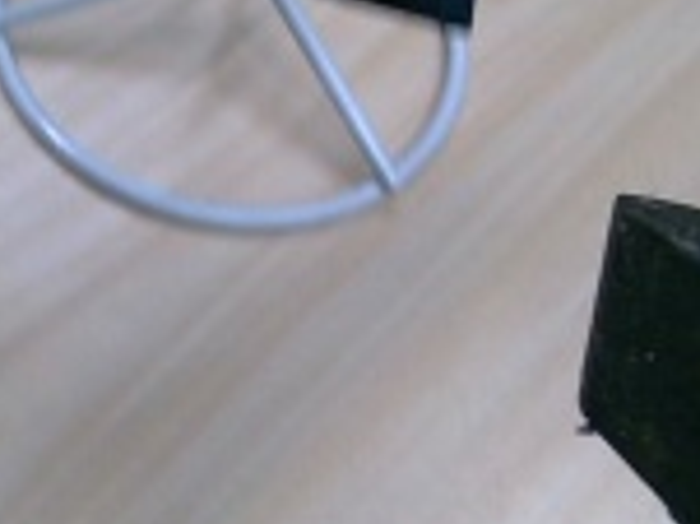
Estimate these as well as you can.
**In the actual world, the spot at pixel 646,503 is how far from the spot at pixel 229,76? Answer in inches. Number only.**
5.9

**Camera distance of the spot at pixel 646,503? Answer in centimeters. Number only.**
26.2

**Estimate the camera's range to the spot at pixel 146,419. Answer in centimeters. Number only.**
23.0

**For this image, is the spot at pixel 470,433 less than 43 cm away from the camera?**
yes

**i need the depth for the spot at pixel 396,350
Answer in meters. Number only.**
0.259

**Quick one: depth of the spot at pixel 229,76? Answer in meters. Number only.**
0.278

